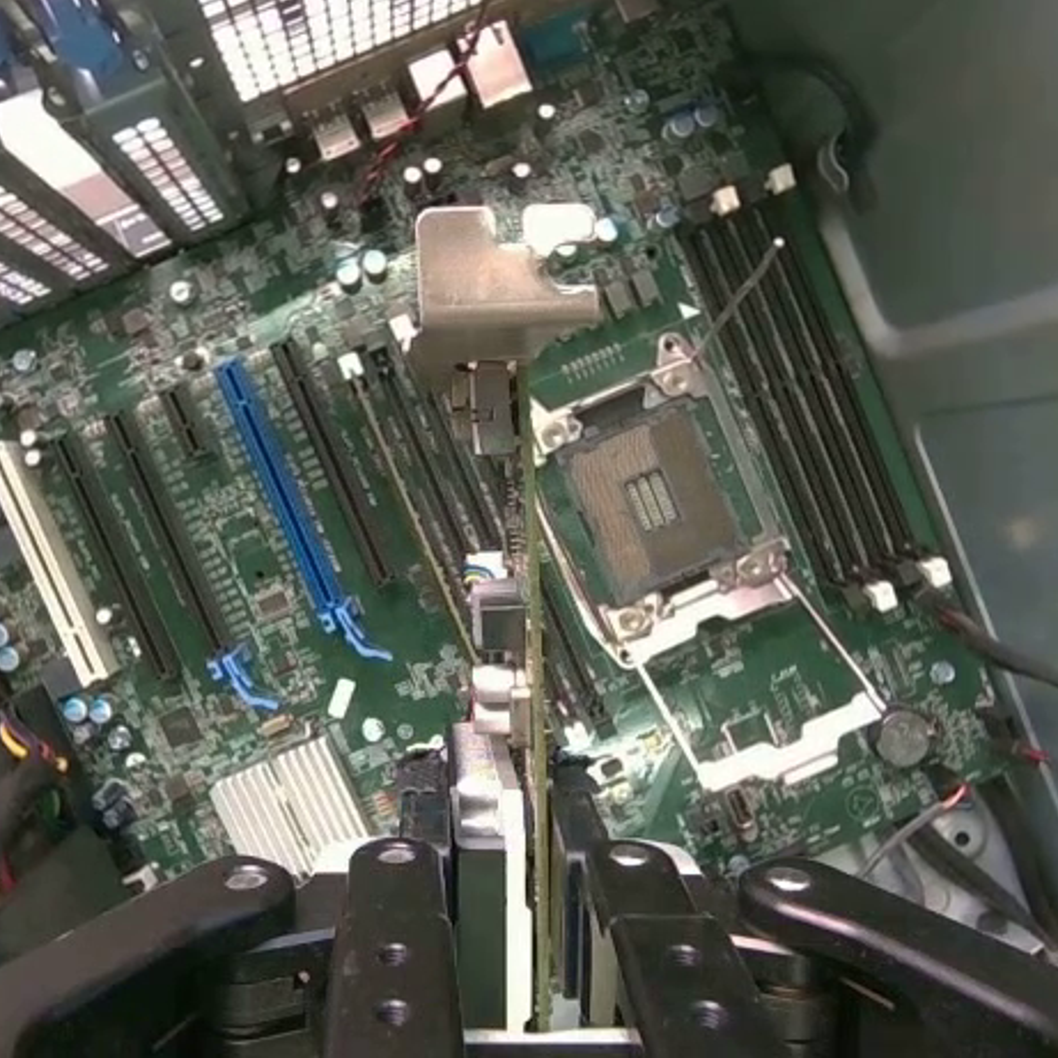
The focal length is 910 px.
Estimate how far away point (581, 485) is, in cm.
31.3
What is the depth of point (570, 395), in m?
0.313
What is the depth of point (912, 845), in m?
0.337
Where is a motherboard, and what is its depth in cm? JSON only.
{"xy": [226, 529], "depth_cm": 31.2}
